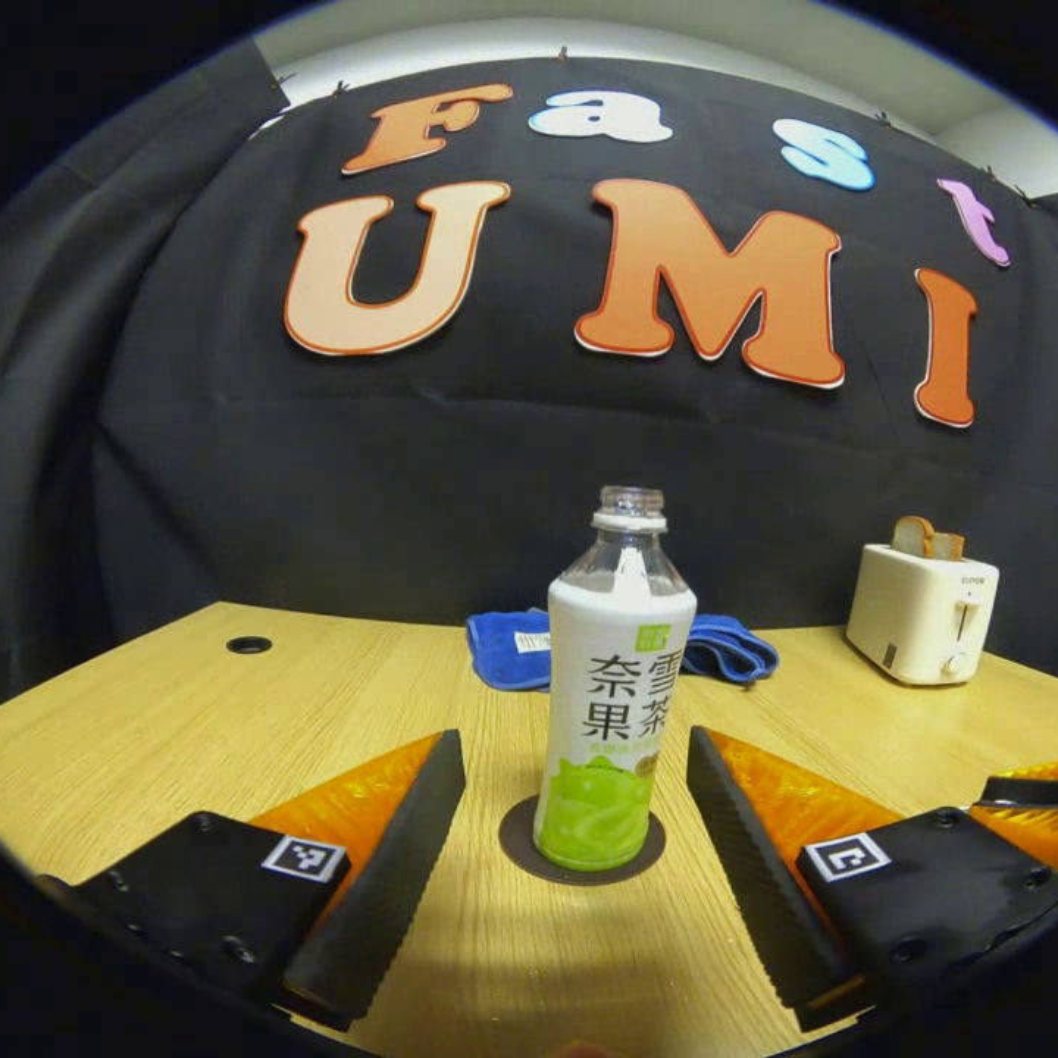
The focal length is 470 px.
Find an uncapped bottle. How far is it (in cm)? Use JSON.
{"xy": [613, 691], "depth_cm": 17.4}
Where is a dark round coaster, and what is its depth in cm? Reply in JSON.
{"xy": [531, 860], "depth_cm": 20.4}
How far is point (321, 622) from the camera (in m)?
0.554
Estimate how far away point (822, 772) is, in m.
0.289
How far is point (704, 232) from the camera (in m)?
0.488
